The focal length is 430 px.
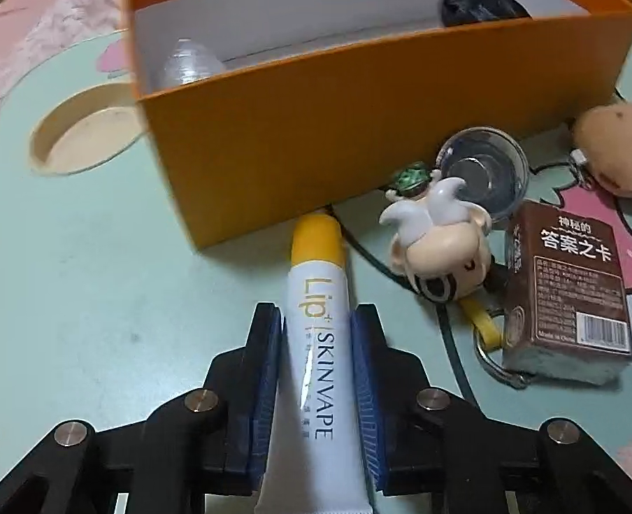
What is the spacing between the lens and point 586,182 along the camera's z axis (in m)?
0.17

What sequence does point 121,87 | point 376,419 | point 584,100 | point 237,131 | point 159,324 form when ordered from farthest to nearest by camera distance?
1. point 121,87
2. point 584,100
3. point 159,324
4. point 237,131
5. point 376,419

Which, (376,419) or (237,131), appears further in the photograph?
(237,131)

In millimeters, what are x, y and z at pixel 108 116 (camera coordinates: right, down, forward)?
(-122, -80, 222)

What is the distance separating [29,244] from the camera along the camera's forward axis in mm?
157

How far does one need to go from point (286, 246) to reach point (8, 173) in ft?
0.52

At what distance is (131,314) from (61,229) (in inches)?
2.31

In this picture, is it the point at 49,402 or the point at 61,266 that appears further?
the point at 61,266

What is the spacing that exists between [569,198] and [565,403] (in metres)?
0.09

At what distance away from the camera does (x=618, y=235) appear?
153 mm

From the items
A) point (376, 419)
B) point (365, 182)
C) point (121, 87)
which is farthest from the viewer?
point (121, 87)

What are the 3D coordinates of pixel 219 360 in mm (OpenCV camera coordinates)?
(-23, 25, 98)

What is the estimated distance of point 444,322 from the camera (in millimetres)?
136

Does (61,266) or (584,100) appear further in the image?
(584,100)

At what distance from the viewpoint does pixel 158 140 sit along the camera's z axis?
10.9 cm

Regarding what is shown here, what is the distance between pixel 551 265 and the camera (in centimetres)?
12.0

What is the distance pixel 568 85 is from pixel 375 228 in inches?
4.63

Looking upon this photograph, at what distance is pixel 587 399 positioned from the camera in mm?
116

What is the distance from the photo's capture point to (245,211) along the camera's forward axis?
0.14 meters

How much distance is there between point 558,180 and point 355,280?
0.11 meters

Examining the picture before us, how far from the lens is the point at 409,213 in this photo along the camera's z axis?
0.12 meters

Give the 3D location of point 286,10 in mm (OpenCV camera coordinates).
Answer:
(-16, -134, 208)

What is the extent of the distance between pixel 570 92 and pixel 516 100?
0.145ft
